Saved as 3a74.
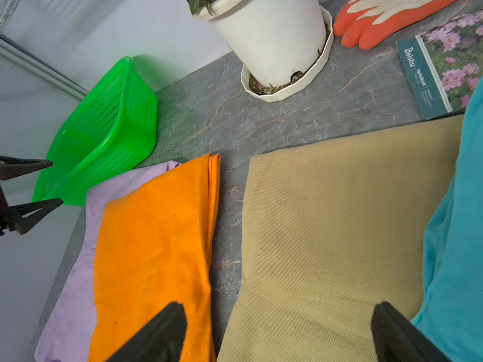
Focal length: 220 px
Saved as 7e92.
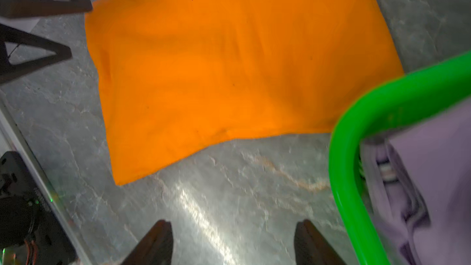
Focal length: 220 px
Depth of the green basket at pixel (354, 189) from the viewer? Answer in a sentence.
The green basket at pixel (354, 189) lies at roughly 147 millimetres from the camera.

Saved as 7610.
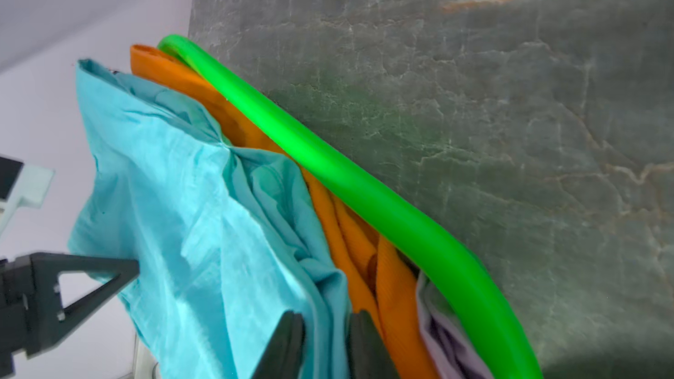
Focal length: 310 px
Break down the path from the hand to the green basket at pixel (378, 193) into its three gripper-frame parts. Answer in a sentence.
Relative to the jaws and in their own frame, the green basket at pixel (378, 193) is 25 millimetres right, 18 millimetres up and 49 millimetres forward.

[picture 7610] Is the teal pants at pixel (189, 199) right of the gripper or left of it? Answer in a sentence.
The teal pants at pixel (189, 199) lie to the gripper's left.

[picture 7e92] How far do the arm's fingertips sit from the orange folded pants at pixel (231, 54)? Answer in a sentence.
From the end effector fingertips to the orange folded pants at pixel (231, 54) it is 207 millimetres.

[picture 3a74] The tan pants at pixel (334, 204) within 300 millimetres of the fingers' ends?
yes

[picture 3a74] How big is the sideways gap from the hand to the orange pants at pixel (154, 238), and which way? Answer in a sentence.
Taken left-right from the claw, the orange pants at pixel (154, 238) are located 188 millimetres left.

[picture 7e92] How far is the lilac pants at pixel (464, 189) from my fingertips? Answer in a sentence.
The separation between the fingertips and the lilac pants at pixel (464, 189) measures 164 millimetres.

